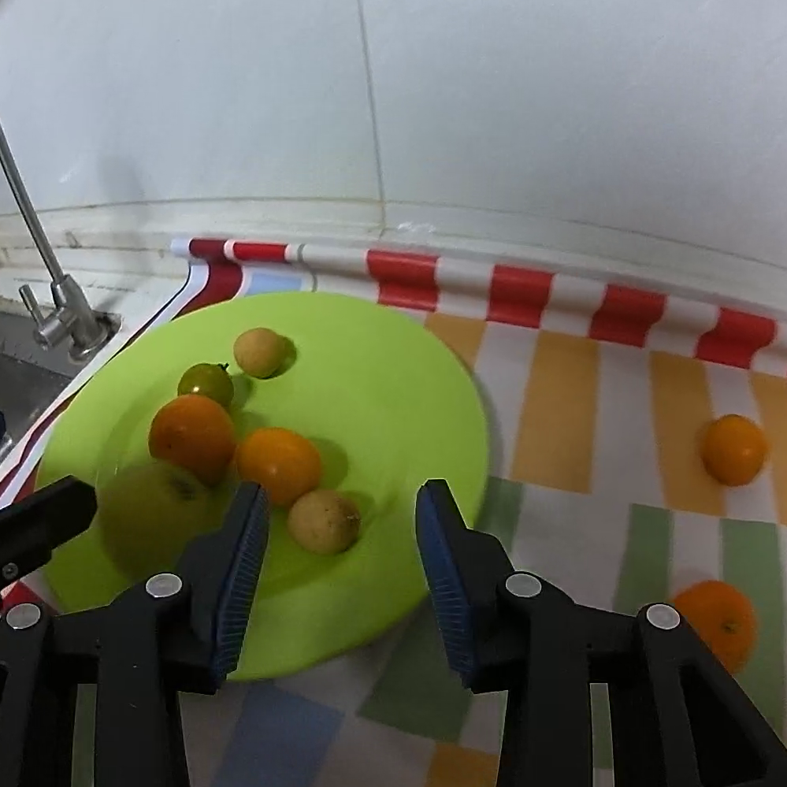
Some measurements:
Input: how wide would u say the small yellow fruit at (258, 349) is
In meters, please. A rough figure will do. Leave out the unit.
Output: 0.03
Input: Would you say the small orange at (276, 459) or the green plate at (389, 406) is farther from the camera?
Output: green plate
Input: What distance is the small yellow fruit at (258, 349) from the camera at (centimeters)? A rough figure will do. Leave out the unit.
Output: 25
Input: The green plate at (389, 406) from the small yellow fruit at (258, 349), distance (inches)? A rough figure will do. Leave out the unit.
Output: 3
